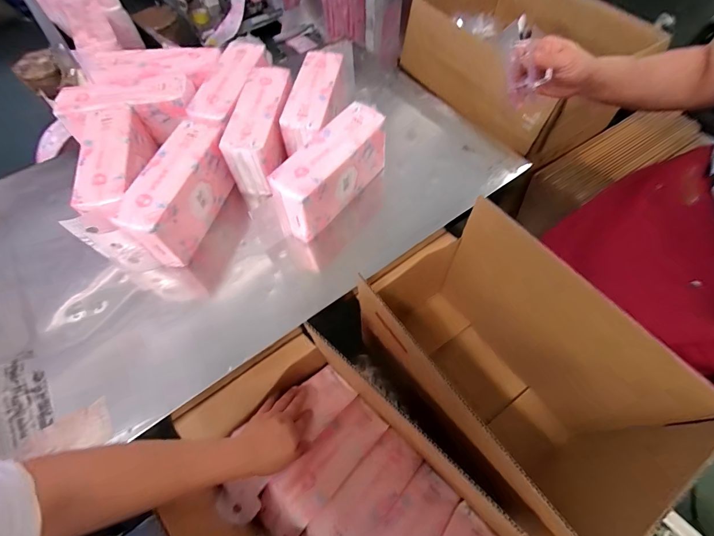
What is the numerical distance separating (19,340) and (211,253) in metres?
0.344

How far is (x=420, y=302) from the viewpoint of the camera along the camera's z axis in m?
0.871

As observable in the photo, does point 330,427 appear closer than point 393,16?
Yes

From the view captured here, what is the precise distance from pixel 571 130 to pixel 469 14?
56.7 centimetres

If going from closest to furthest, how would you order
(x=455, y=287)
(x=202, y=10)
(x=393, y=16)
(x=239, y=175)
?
(x=239, y=175) → (x=455, y=287) → (x=393, y=16) → (x=202, y=10)

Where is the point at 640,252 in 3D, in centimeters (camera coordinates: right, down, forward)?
(43.9, -2.4, 51.8)

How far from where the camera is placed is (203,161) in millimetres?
614

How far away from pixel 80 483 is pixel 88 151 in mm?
582

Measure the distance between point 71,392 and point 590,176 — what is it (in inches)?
51.92

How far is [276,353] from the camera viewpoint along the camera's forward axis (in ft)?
1.933

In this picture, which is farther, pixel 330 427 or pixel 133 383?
pixel 133 383

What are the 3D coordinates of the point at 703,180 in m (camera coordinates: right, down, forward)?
(0.452, -0.113, 0.435)

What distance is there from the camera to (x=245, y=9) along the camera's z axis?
88.90 inches

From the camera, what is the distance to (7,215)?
720 mm

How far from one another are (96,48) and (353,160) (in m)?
0.645

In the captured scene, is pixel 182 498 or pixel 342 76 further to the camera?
pixel 342 76

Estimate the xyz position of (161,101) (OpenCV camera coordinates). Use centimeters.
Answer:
(-40.8, -34.6, 70.0)

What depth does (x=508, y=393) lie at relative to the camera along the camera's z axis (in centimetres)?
76.7

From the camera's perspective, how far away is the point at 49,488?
0.904 ft

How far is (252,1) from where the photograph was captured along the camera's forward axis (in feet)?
7.115

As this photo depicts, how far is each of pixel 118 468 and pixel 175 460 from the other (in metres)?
0.056

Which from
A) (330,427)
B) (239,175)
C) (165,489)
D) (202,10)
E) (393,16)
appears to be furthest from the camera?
(202,10)

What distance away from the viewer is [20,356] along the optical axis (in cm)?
56.1
